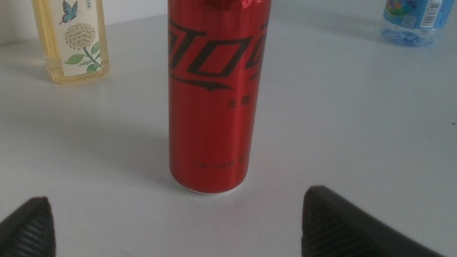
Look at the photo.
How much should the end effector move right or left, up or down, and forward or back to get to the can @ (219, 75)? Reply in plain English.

In gripper coordinates, the offset from the fingertips to the can @ (219, 75) is 2.5 cm right, 0.7 cm up and 12.0 cm forward.

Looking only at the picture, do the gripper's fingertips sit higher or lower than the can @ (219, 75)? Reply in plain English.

The gripper's fingertips are lower in the picture.

